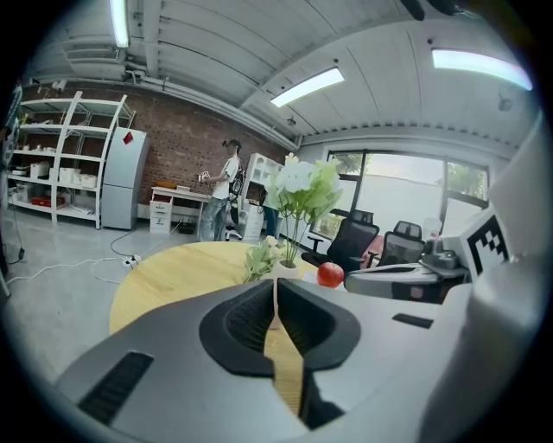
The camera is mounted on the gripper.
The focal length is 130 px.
[request] When you look at this picture and think about how far things are from the camera, which would you say is nearer, pixel column 336, row 155 or pixel column 378, row 188?
[reply] Pixel column 378, row 188.
[request] When you look at this picture and think about how far things are from the camera, which would you say is nearer, pixel column 359, row 218 or pixel column 325, row 234?
[reply] Pixel column 359, row 218.
[request] Give me the depth of pixel column 267, row 220. (Unit: m) Roughly is fine.
[reply] Approx. 2.7 m.
[request] How far away from the viewer does pixel column 214, row 121 sit? (Unit: m) Roughly is fine.
[reply] Approx. 2.2 m.
[request] Give me the depth of pixel column 203, row 126. (Unit: m) Roughly is fine.
[reply] Approx. 2.1 m.
[request] Next, the distance between pixel column 336, row 155 and pixel column 214, row 121. (Unit: m) Roughly is fine.
[reply] Approx. 2.9 m.
[request] Between pixel column 378, row 188 and pixel column 359, row 218, what's the distance? (Unit: m) Roughly is fine.
[reply] Approx. 1.4 m.
